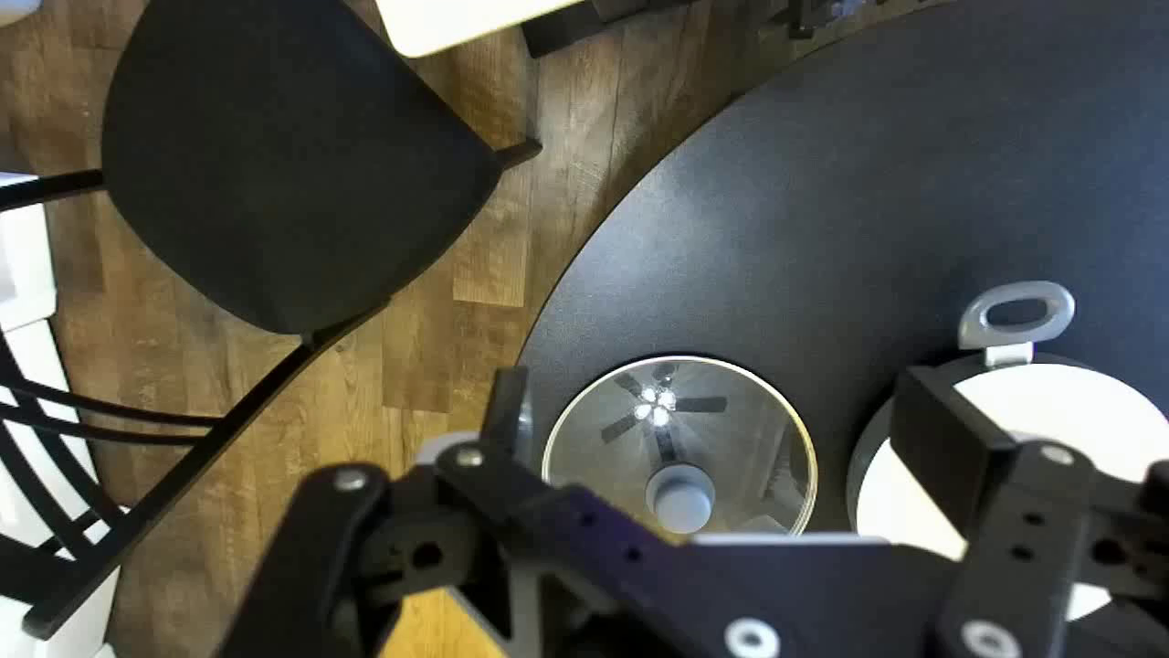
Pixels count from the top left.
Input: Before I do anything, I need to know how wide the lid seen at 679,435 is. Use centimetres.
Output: Around 16.6 centimetres, I'd say.
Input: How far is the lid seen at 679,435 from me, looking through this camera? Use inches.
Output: Depth: 25.6 inches.
